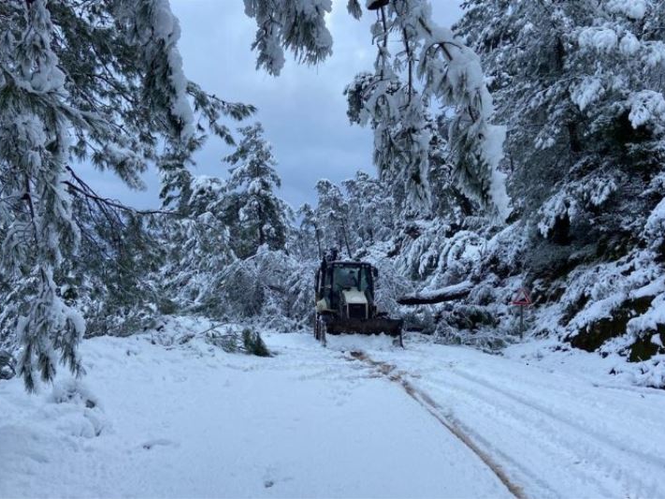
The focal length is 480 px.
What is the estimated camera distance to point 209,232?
28.2 ft

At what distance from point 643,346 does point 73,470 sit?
8826 mm

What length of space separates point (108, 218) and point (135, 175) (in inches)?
44.2

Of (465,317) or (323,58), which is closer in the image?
(323,58)

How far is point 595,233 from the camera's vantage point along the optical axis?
1280cm

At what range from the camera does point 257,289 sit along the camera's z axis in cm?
2078

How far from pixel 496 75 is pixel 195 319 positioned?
41.3ft

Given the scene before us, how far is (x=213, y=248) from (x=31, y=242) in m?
5.19

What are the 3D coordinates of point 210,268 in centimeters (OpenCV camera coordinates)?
(-356, 55, 1421)

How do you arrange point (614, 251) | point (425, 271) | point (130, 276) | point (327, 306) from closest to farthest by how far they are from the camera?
point (130, 276), point (614, 251), point (327, 306), point (425, 271)

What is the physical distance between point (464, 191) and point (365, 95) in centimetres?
111

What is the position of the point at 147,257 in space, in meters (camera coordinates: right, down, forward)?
(-2.81, 0.13, 7.39)

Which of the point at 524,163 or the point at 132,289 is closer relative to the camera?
the point at 132,289

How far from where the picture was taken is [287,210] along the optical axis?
998 inches

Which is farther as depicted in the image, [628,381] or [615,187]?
[615,187]

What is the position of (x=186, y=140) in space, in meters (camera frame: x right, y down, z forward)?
(-1.17, -0.87, 3.89)

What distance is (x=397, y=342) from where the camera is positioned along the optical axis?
1322 centimetres

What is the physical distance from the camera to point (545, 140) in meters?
12.3

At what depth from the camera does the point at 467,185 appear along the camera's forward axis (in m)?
3.50

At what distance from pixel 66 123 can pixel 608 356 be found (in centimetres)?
976

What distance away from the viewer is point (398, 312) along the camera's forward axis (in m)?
17.7

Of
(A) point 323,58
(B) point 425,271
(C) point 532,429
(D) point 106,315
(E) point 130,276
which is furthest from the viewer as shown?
(B) point 425,271

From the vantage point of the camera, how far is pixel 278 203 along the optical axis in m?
25.0
